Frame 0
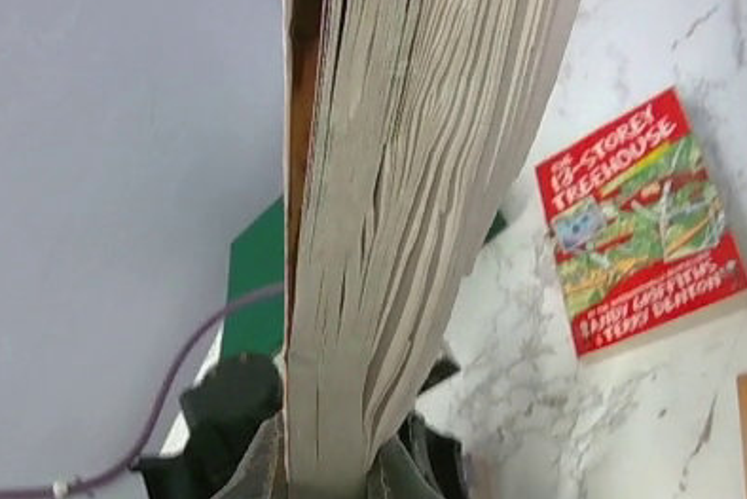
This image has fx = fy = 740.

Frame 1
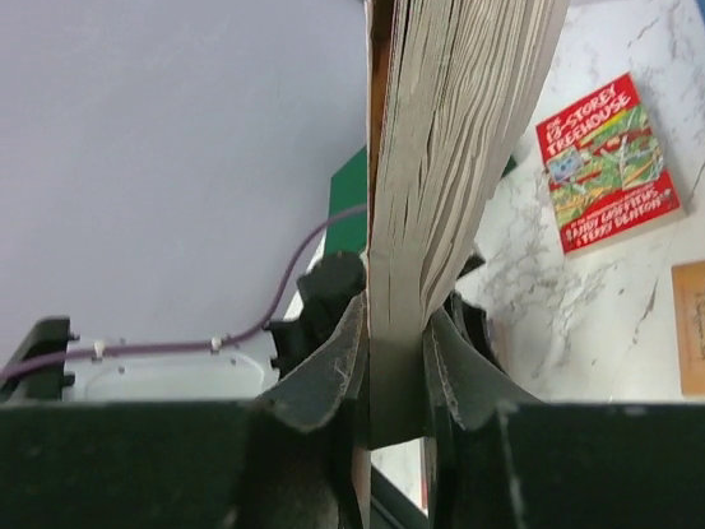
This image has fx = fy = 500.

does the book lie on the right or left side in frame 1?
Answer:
right
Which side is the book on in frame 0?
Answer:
right
